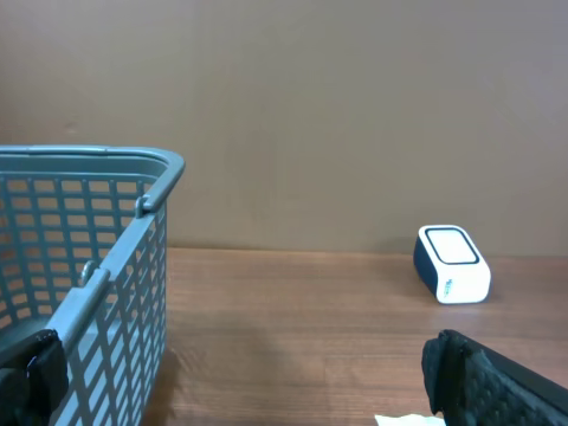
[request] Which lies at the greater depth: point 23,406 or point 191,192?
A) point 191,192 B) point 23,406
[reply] A
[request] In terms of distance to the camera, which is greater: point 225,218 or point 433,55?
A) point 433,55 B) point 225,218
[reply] B
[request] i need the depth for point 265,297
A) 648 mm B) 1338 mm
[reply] A
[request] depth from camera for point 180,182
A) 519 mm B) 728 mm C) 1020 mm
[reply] B
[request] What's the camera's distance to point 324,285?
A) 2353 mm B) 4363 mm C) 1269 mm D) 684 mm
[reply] D
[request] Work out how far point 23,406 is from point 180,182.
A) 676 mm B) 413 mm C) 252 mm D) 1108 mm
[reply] A
